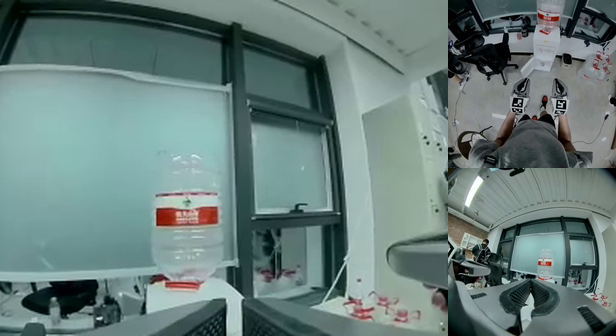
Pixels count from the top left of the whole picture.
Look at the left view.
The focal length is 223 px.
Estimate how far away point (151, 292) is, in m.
0.662
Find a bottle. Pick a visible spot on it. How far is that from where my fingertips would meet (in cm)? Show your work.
Where the fingertips would meet: at (244, 293), depth ~ 11.0 cm
Bottle: at (188, 237), depth ~ 64.7 cm
Forward = object depth - fingertip depth = 64.7 - 11.0 = 53.7 cm
Right of the fingertips ~ -12.8 cm
Down from the fingertips ~ 8.4 cm
Distance = sqrt(forward**2 + right**2 + down**2) = sqrt(53.7**2 + (-12.8)**2 + 8.4**2) = 55.8 cm
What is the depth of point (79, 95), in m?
1.092
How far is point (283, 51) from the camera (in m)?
1.766
